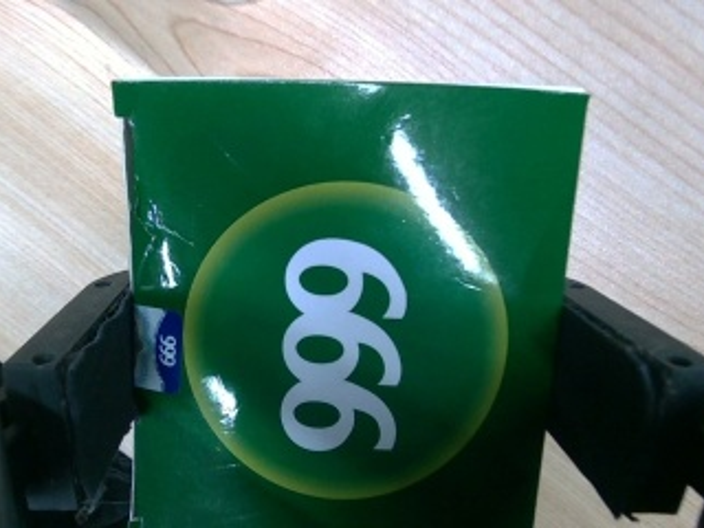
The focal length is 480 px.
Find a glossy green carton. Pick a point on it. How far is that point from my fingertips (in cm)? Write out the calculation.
Where the fingertips would meet: at (325, 291), depth ~ 11.2 cm
Glossy green carton: at (350, 207), depth ~ 7.5 cm
Ahead = object depth - fingertip depth = 7.5 - 11.2 = -3.7 cm
Right of the fingertips ~ 0.1 cm
Down from the fingertips ~ -1.5 cm
Distance = sqrt(ahead**2 + right**2 + down**2) = sqrt((-3.7)**2 + 0.1**2 + (-1.5)**2) = 4.0 cm
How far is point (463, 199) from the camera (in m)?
0.074
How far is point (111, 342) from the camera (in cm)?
7.5
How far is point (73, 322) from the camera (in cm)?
7.4
